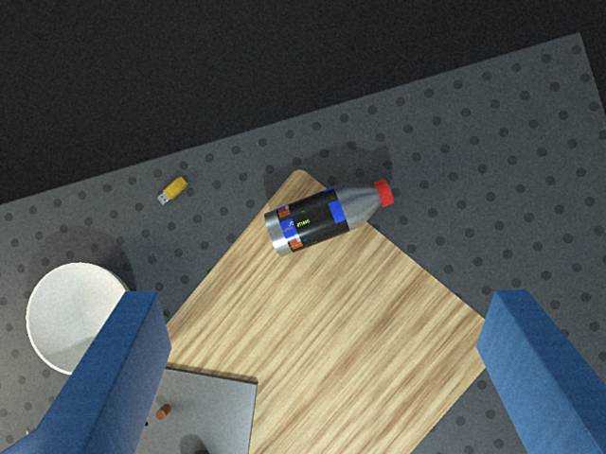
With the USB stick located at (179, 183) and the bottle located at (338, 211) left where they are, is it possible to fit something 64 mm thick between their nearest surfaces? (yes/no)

Yes.

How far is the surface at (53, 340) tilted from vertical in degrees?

35

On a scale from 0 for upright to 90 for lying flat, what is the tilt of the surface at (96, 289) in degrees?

88

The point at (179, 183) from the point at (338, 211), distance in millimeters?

208

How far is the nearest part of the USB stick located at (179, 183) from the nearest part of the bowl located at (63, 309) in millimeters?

101

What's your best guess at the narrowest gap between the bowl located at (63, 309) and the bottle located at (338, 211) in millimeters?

184

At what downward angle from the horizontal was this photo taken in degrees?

85

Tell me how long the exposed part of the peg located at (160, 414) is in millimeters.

16

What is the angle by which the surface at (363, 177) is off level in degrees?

0

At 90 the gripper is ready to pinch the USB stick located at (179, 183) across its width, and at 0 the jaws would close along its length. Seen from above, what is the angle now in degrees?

41

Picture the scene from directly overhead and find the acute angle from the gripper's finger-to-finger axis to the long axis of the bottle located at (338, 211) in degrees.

21

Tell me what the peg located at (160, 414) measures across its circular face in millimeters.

12

